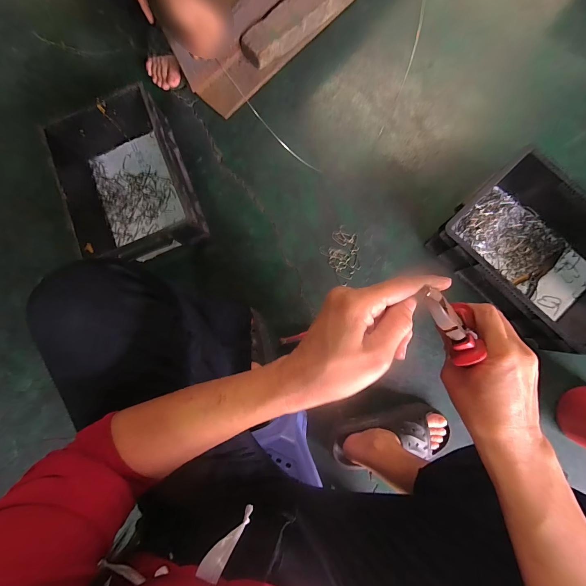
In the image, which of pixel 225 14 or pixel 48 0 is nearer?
pixel 225 14

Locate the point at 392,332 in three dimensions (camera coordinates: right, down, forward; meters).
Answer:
(0.066, 0.027, 0.195)

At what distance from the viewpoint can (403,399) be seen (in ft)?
2.10

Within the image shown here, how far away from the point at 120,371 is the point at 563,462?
2.890ft

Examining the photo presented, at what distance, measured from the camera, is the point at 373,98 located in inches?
28.66

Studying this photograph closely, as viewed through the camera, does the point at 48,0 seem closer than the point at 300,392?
No

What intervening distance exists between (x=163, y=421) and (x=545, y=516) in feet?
0.93

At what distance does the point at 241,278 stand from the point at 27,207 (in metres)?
0.60

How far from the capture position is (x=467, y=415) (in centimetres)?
24.1

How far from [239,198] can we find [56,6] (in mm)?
843

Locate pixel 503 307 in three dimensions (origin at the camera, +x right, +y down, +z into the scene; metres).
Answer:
(0.448, 0.030, 0.626)

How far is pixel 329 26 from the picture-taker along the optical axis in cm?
76.0

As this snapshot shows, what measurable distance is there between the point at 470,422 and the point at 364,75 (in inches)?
32.62

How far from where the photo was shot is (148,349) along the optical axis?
28.9 centimetres

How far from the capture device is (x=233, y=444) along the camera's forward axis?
365mm

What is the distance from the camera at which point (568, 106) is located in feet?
2.26

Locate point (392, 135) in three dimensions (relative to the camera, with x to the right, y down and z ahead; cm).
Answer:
(24.2, -38.2, 70.9)

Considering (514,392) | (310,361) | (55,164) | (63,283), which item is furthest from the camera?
(55,164)

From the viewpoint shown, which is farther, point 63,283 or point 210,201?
point 210,201

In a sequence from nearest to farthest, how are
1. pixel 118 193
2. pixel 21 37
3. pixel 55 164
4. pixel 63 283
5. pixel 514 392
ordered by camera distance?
pixel 514 392 < pixel 63 283 < pixel 55 164 < pixel 118 193 < pixel 21 37

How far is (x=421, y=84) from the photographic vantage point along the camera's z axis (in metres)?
0.72

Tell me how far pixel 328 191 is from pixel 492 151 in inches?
15.60

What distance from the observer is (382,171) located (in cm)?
68.6
